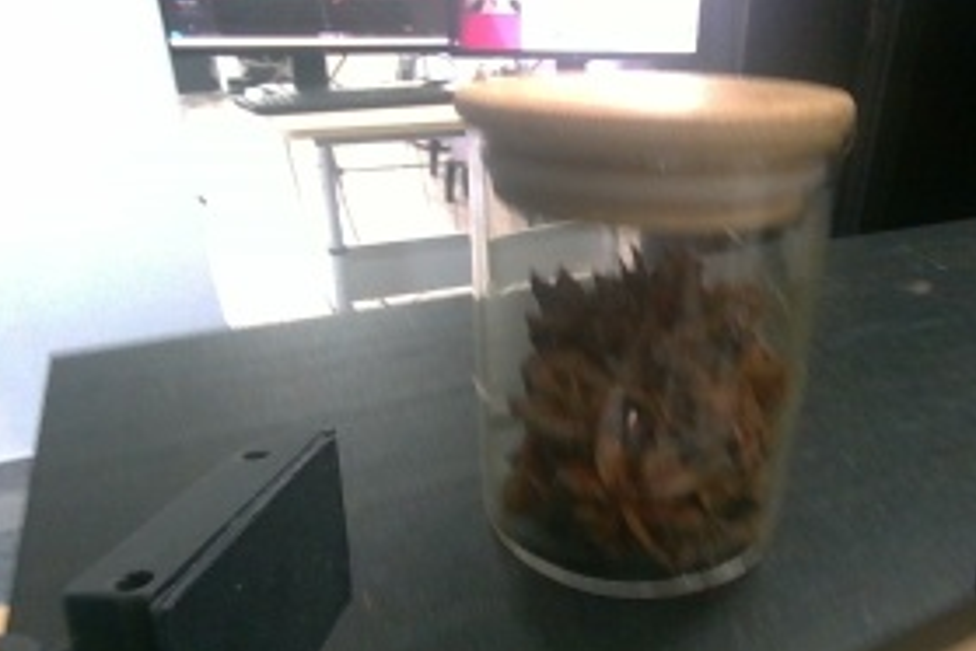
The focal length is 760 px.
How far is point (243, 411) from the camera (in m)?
0.201
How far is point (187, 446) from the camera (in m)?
0.184
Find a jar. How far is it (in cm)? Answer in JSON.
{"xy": [652, 180], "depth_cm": 10.9}
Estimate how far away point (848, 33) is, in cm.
148.1
